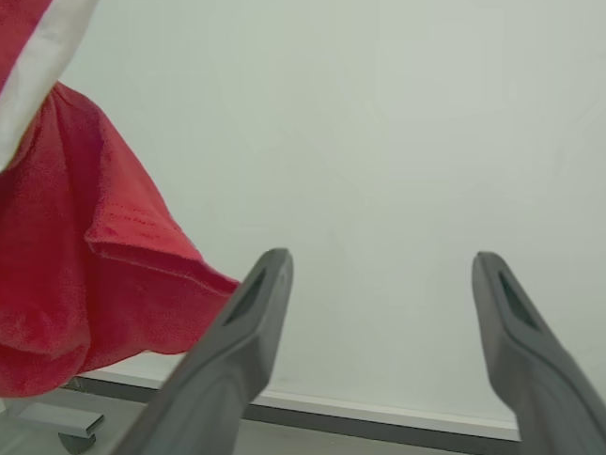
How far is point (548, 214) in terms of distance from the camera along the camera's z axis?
0.56m

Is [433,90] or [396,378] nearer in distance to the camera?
[433,90]

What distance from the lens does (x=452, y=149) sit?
587mm

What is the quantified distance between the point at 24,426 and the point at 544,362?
1.10m

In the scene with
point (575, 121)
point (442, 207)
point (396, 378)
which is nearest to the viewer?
point (575, 121)

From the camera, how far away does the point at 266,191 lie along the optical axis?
729 millimetres

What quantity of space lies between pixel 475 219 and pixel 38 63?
53.3cm

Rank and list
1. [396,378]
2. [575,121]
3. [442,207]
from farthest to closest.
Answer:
[396,378] → [442,207] → [575,121]

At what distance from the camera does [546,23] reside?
0.49m

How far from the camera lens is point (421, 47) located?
0.57 meters

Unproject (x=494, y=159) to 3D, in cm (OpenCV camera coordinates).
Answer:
(24.7, -9.0, 56.6)

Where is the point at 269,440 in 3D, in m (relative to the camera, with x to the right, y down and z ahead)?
(-0.061, 0.386, 0.843)

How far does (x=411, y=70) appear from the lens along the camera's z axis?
0.58 meters

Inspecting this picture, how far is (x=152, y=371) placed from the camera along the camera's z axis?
3.117 feet

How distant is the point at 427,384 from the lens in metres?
0.72

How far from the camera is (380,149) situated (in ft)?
2.07

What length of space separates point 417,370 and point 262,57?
0.53 meters

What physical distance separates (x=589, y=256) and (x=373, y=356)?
36.9cm

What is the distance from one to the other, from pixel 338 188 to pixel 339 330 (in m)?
0.24

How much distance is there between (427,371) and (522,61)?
47.9cm

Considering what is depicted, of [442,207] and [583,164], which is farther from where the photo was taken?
[442,207]

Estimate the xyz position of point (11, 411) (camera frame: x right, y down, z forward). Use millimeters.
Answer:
(-512, 327, 891)

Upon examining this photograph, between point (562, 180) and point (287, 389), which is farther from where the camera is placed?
point (287, 389)
